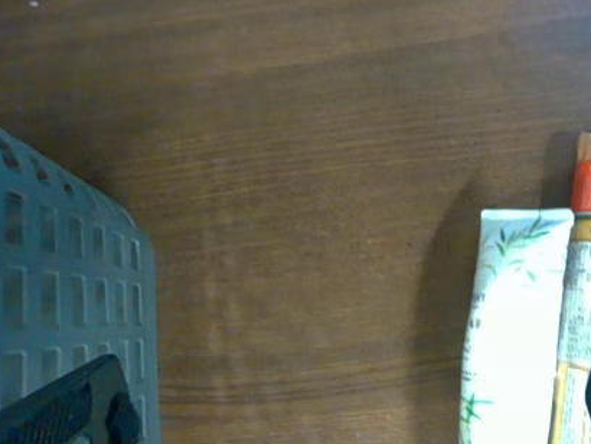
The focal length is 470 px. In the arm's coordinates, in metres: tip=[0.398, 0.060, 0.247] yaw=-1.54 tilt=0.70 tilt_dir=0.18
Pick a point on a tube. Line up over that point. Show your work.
Tube: at (513, 320)
Spot straight below the gripper: (400, 341)
Gap right in the picture ≈ 0.073 m
Gap up in the picture ≈ 0.015 m
Picture right, in the arm's axes = (cos(yaw), sin(yaw)) = (cos(-1.54), sin(-1.54)) = (0.031, -1.000)
Picture up, in the arm's axes = (-sin(yaw), cos(yaw)) = (1.000, 0.031)
Move = gap right * picture right + gap up * picture up = 0.073 * (0.031, -1.000) + 0.015 * (1.000, 0.031) = (0.017, -0.073) m
Target = tip + move = (0.398, 0.060) + (0.017, -0.073) = (0.415, -0.013) m
Length of the move = sqrt(0.017^2 + (-0.073)^2) = 0.075 m
Lined up already (within 0.02 m)? 0.075 >= 0.02, so no
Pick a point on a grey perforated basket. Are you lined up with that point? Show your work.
Grey perforated basket: at (28, 254)
Spot straight below the gripper: (400, 341)
Gap right in the picture ≈ -0.168 m
Gap up in the picture ≈ 0.040 m
Picture right, in the arm's axes = (cos(yaw), sin(yaw)) = (cos(-1.54), sin(-1.54)) = (0.031, -1.000)
Picture up, in the arm's axes = (-sin(yaw), cos(yaw)) = (1.000, 0.031)
Move = gap right * picture right + gap up * picture up = -0.168 * (0.031, -1.000) + 0.040 * (1.000, 0.031) = (0.035, 0.169) m
Target = tip + move = (0.398, 0.060) + (0.035, 0.169) = (0.433, 0.229) m
Length of the move = sqrt(0.035^2 + 0.169^2) = 0.173 m
Lined up (within 0.02 m)? 0.173 >= 0.02, so no
